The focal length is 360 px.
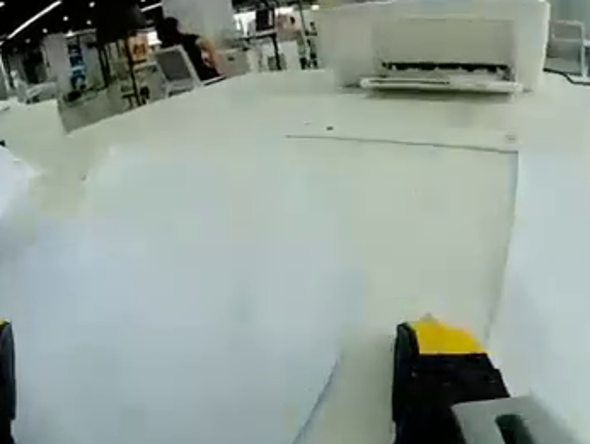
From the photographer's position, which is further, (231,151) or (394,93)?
(394,93)

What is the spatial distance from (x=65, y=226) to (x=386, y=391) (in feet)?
0.803

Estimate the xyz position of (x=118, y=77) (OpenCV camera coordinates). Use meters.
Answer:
(-2.362, -1.958, 4.177)

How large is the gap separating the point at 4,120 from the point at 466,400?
2.214 metres

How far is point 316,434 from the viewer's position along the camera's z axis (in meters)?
0.099

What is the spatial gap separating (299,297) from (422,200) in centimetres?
11.5

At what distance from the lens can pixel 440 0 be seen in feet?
1.473

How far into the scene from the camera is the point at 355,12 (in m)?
0.520

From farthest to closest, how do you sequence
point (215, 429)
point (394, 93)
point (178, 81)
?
1. point (178, 81)
2. point (394, 93)
3. point (215, 429)

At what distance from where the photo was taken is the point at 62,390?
4.24 inches

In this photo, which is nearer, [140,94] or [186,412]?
[186,412]

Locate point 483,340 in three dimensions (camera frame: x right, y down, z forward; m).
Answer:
(0.076, 0.048, 0.122)

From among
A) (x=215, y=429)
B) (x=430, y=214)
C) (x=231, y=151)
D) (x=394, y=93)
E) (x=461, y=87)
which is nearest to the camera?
(x=215, y=429)

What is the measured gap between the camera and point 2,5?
316.0 cm

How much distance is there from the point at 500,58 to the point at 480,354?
59.4 cm

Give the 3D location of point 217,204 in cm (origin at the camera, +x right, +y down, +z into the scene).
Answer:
(-5.5, -1.3, 25.1)

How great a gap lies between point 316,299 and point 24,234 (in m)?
0.227

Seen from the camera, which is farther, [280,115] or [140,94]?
[140,94]

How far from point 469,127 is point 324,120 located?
17.7 cm

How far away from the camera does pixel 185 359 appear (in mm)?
129

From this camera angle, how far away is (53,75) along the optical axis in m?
3.818

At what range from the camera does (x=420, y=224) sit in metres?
0.202

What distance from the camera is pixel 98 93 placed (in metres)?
4.168
